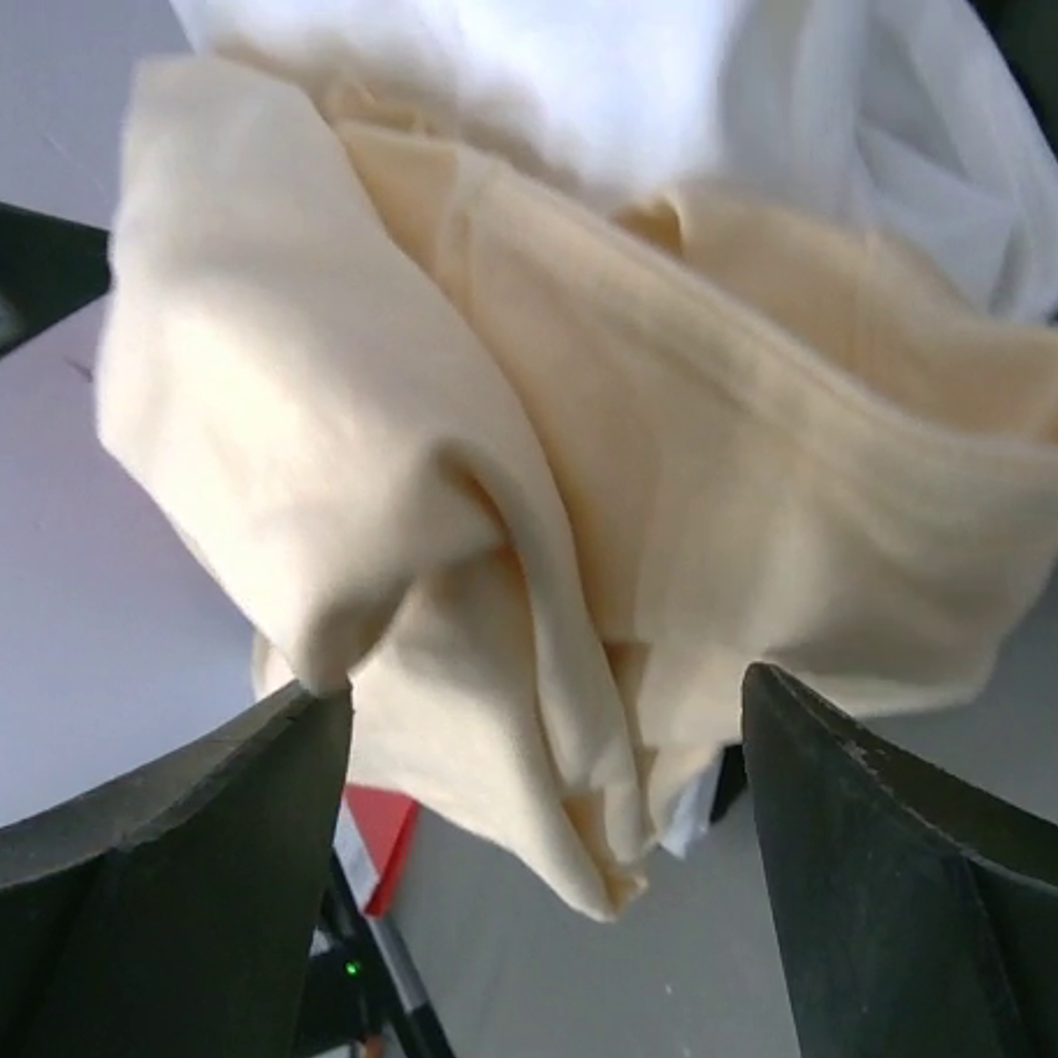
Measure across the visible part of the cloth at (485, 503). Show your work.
Actual size ≈ 15.6 cm
Endpoints: (99, 394), (996, 649)
Size in the image = √((996 - 99)² + (649 - 394)²) = 933 px
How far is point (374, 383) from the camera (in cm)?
12.4
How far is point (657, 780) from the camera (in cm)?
17.4
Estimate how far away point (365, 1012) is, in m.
0.59
